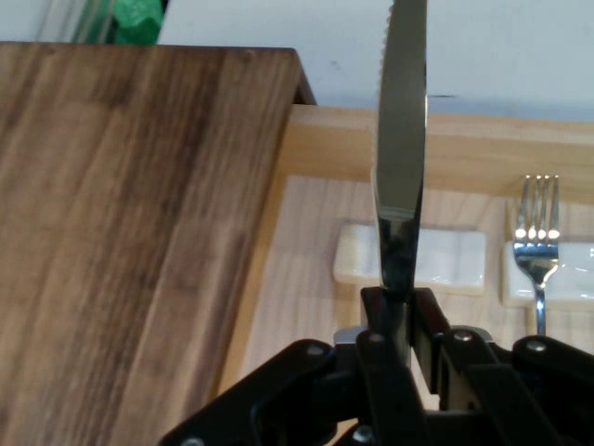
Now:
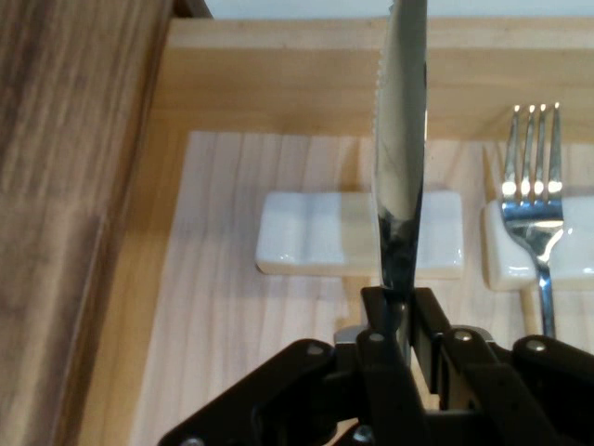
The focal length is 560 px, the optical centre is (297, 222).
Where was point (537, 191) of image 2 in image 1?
[540, 237]
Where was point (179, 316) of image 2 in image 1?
[274, 307]
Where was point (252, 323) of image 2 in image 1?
[327, 317]
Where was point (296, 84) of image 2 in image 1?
[371, 150]
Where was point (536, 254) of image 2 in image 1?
[536, 281]
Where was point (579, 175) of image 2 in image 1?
[575, 227]
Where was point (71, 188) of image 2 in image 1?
[228, 214]
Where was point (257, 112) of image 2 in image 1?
[340, 166]
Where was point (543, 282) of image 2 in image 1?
[539, 303]
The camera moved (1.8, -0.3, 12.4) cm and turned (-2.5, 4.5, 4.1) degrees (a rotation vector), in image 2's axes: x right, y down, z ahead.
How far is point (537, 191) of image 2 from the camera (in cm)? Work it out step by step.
Same point in image 1: (540, 237)
Lens distortion: small
Corrected for the turn = (540, 237) rotated by (2.5, -4.5, -4.1) degrees = (489, 197)
Parallax in x = 489 − 537 = -48 px
Pixels from centre = 489 − 297 = 192 px
Depth = (focal length × move right − pixels from centre × move ahead) / parallax = (560 × 1.8 − 192 × 12.4) / (-48) = (1008 − 2380.8) / (-48) = -1372.8 / (-48) = 28.6 cm
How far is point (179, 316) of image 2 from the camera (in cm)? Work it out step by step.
Same point in image 1: (274, 307)
Lens distortion: small
Corrected for the turn = (274, 307) rotated by (2.5, -4.5, -4.1) degrees = (235, 286)
Parallax in x = 235 − 179 = 56 px
Pixels from centre = 235 − 297 = -62 px
Depth = (focal length × move right − pixels from centre × move ahead) / parallax = (560 × 1.8 − (-62) × 12.4) / 56 = (1008 − (-768.8)) / 56 = 1776.8 / 56 = 31.7 cm
